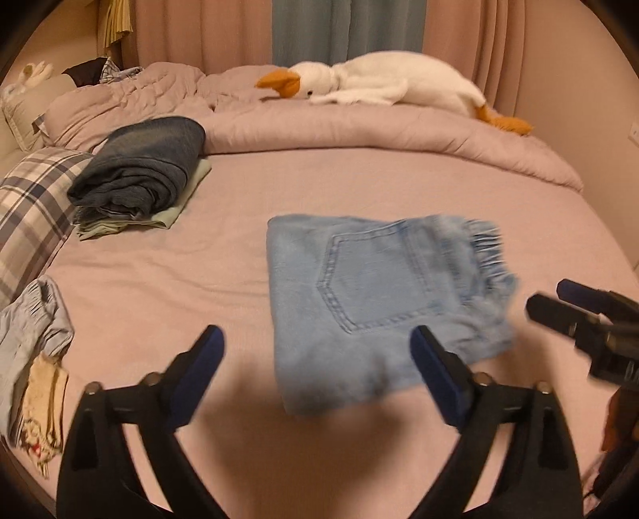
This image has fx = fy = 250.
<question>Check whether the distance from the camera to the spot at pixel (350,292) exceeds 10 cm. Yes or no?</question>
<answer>yes</answer>
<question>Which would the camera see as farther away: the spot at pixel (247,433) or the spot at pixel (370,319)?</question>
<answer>the spot at pixel (370,319)</answer>
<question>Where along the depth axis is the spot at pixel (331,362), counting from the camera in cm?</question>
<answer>around 16.1 cm</answer>
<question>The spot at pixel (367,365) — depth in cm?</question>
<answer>around 15.7 cm</answer>
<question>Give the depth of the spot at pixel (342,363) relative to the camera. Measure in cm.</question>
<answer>around 16.0 cm</answer>
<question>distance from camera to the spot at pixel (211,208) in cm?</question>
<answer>around 32.4 cm</answer>
